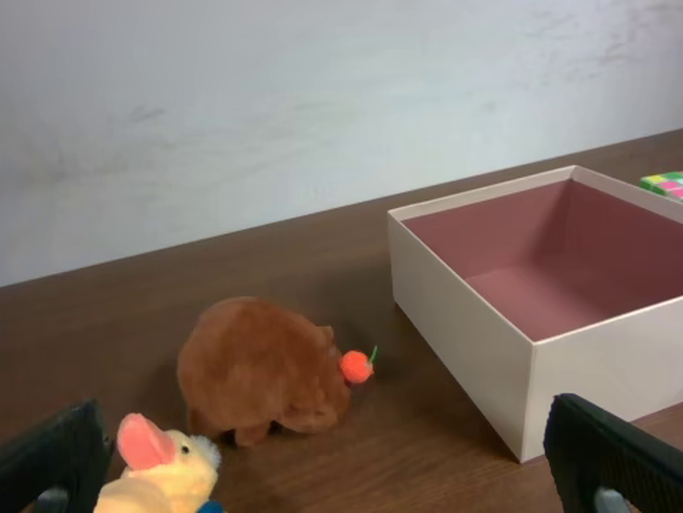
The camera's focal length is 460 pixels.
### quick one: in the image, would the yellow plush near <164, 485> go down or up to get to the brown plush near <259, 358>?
up

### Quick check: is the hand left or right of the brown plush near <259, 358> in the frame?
right

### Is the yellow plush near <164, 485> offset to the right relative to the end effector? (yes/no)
no

